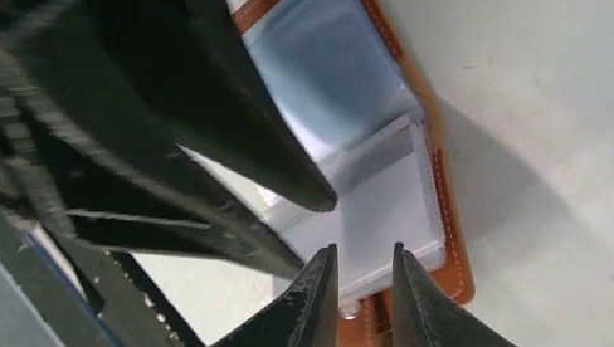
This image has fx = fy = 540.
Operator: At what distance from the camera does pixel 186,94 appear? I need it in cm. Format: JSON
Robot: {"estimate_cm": 19.1}
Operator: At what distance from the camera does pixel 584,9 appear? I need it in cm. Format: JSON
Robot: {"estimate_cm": 17.0}
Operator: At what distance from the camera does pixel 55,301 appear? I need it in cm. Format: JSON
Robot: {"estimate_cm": 41.6}
